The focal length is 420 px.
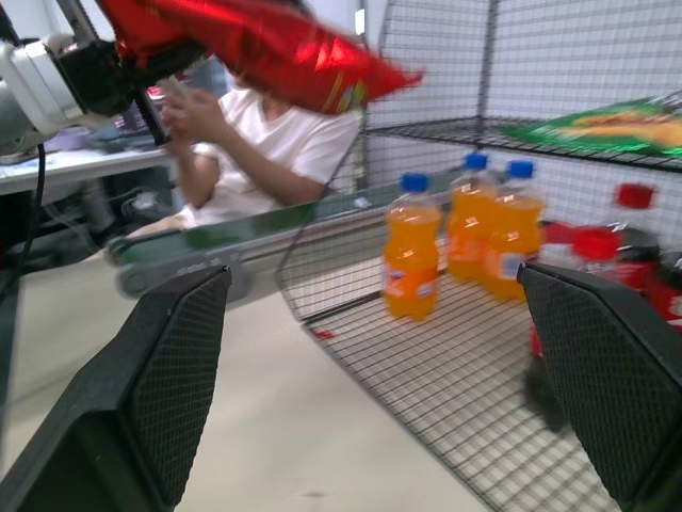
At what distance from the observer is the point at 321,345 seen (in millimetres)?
439

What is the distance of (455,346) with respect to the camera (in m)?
0.429

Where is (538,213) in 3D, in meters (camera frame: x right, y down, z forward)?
(0.217, -0.043, 0.450)

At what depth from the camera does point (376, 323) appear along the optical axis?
472mm

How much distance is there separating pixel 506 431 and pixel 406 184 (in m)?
0.240

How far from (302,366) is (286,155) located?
28.22 inches

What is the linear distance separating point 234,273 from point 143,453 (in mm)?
468

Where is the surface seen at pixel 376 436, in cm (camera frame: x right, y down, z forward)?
(3.2, 14.3, 32.9)

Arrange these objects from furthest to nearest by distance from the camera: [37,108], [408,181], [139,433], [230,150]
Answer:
1. [230,150]
2. [408,181]
3. [37,108]
4. [139,433]

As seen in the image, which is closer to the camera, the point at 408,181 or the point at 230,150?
the point at 408,181

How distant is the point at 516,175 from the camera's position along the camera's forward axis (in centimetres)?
44.6

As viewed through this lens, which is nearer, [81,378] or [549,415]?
[81,378]

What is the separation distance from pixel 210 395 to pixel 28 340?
50.4cm

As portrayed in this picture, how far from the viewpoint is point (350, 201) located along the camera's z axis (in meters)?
0.632

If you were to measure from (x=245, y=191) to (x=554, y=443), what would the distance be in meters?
0.853

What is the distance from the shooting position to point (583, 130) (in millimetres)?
264

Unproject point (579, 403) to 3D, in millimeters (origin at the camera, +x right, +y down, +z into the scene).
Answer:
(46, 28, 79)

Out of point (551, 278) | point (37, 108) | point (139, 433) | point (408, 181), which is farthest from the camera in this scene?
point (408, 181)

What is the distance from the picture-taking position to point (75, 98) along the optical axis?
288 mm

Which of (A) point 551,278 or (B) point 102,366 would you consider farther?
(A) point 551,278

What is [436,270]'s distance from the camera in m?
0.447

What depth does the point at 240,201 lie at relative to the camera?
1012 millimetres

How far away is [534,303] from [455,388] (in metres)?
0.304
